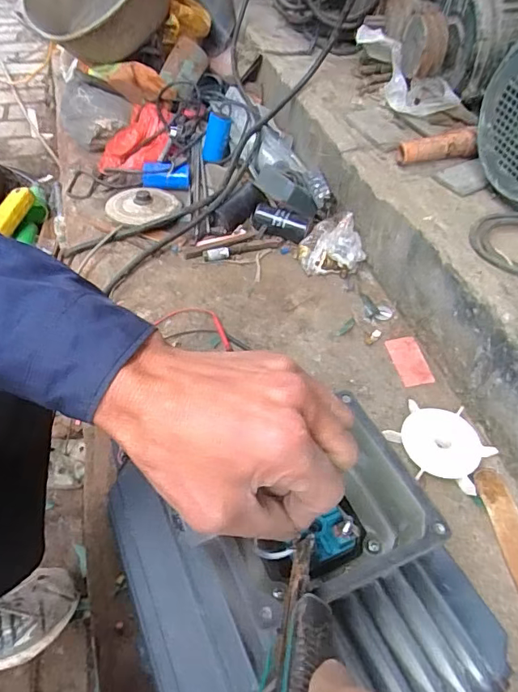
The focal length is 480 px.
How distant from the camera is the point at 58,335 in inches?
9.10

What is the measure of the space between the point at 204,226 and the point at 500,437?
0.638m

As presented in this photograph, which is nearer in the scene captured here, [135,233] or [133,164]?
[135,233]

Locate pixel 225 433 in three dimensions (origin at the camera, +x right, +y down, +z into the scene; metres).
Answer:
(-0.015, 0.040, 0.216)

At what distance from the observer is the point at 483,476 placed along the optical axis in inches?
24.41

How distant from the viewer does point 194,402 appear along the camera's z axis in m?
0.224

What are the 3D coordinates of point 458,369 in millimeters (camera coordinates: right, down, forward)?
(285, 33, 684)

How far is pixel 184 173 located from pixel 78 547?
746 millimetres

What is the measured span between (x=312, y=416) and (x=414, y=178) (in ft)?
2.252

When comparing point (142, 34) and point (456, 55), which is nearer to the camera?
point (456, 55)

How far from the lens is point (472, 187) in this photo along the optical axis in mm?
753

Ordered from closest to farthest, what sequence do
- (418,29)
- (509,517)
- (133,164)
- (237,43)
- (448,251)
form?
(509,517)
(448,251)
(418,29)
(133,164)
(237,43)

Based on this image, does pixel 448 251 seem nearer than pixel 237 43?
Yes

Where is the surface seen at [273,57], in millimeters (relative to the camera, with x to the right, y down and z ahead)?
(37, -713, 1185)

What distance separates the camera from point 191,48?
120.0 centimetres

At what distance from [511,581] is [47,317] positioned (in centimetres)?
56.6

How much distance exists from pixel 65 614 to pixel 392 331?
62.6 cm

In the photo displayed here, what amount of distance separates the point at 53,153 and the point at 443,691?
1.679 metres

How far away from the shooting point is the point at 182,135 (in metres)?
1.106

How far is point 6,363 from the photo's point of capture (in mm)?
231

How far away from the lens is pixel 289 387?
229 mm

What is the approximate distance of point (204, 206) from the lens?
0.931 m

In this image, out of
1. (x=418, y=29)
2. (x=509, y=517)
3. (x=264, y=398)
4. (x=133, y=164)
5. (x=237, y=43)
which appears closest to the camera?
(x=264, y=398)
